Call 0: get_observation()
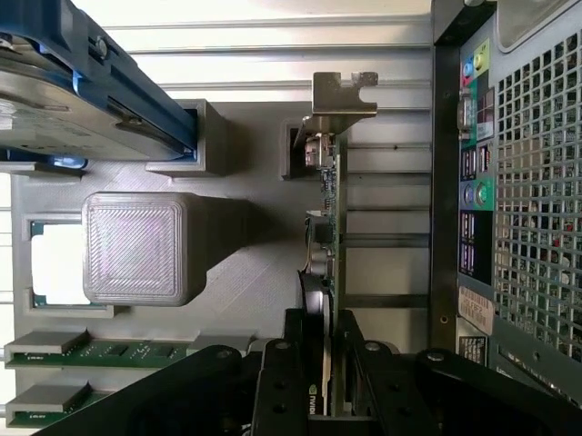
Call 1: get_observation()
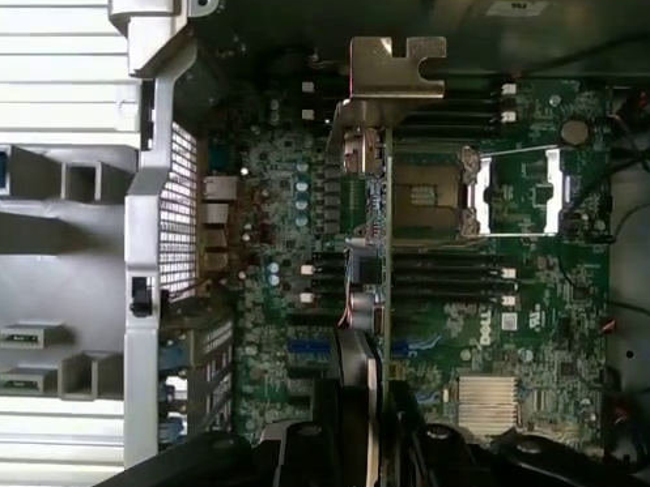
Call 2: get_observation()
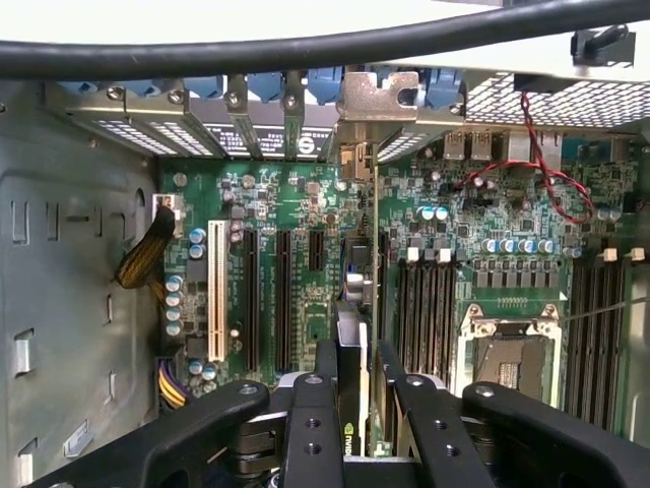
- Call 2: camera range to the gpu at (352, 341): 6 inches
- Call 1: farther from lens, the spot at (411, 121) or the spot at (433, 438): the spot at (411, 121)
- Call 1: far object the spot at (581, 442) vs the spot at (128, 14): the spot at (581, 442)
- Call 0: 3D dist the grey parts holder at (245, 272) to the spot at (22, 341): 6 inches
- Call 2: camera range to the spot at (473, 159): 10 inches
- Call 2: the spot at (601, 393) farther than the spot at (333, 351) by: 6 inches
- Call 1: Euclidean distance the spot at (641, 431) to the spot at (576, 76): 11 inches
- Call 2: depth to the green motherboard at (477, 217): 11 inches
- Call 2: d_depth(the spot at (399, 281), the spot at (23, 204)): 5 inches
